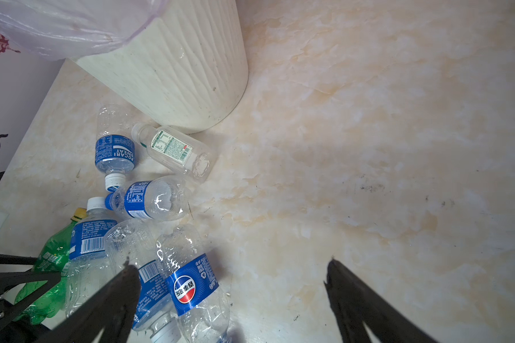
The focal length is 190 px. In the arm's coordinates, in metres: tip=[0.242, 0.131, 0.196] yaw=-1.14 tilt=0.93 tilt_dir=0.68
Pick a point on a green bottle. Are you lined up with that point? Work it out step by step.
Green bottle: pixel (52, 261)
Going straight down, the gripper lands at: (274, 261)
Offset right in the image ~ -0.335 m
Offset up in the image ~ 0.001 m
Image right, in the arm's axes = (cos(yaw), sin(yaw)) = (cos(-1.14), sin(-1.14)) = (0.418, -0.909)
Image up, in the arm's axes = (-sin(yaw), cos(yaw)) = (0.909, 0.418)
Move = offset right * image right + offset up * image up = -0.335 * (0.418, -0.909) + 0.001 * (0.909, 0.418) = (-0.139, 0.305) m
Target = tip + move = (0.242, 0.131) + (-0.139, 0.305) = (0.103, 0.436) m
Length of the move = sqrt((-0.139)**2 + 0.305**2) = 0.335 m
Lined up (within 0.02 m)? 0.335 >= 0.02, so no
